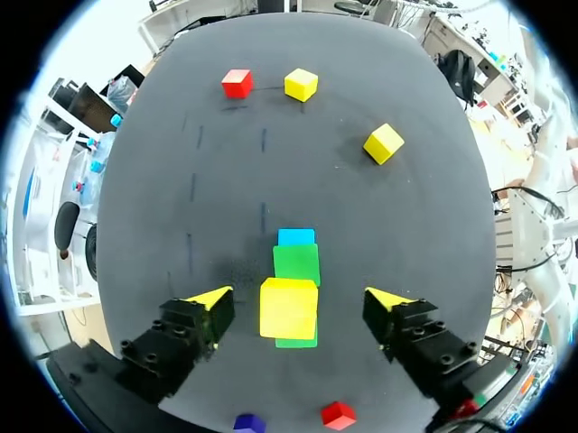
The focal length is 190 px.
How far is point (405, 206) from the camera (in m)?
0.194
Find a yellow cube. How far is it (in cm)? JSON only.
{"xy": [384, 140], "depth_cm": 17.1}
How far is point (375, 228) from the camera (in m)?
0.189
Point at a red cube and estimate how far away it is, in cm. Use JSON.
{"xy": [237, 81], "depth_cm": 18.0}
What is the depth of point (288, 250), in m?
0.125
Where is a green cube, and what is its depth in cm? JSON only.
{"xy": [295, 262], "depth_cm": 12.4}
